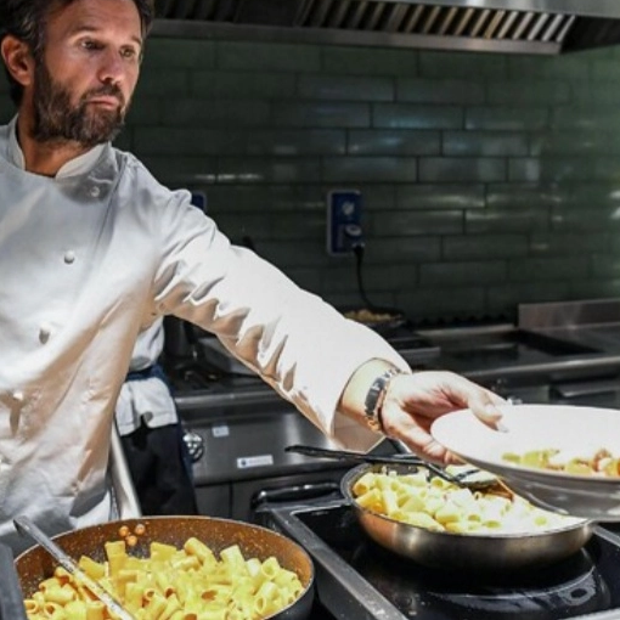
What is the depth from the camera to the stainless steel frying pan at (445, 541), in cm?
134.3
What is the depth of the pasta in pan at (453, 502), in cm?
147.7
